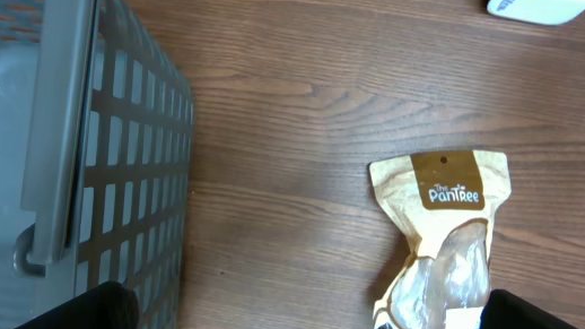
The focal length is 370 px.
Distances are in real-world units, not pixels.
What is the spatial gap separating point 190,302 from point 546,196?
419 mm

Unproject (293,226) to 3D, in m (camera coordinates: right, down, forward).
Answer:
(0.001, 0.070, 0.412)

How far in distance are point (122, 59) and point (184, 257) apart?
0.270 meters

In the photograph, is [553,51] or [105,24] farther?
[553,51]

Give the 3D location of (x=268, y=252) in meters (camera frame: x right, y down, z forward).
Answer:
(-0.027, 0.100, 0.414)

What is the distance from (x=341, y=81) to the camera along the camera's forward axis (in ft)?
1.342

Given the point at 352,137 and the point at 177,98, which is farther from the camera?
the point at 352,137

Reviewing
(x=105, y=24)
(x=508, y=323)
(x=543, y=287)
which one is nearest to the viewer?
(x=508, y=323)

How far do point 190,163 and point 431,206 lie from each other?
26.0 centimetres

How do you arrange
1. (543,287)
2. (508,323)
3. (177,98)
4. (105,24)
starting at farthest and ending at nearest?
1. (543,287)
2. (177,98)
3. (105,24)
4. (508,323)

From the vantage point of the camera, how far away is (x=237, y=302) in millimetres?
416

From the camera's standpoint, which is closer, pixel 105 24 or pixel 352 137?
pixel 105 24

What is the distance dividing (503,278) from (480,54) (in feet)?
0.823

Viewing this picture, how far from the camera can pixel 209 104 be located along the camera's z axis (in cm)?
41.8

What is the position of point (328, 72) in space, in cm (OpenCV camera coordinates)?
(4.0, -10.1, 41.0)

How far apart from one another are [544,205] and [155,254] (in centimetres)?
40.3

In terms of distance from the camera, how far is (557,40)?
0.394 meters

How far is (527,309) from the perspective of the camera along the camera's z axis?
7.7 cm

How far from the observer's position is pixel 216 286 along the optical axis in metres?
0.418

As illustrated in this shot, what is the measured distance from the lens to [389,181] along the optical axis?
39.7cm

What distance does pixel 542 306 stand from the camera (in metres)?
0.394

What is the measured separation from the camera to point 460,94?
15.77 inches

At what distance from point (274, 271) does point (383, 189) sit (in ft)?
0.502
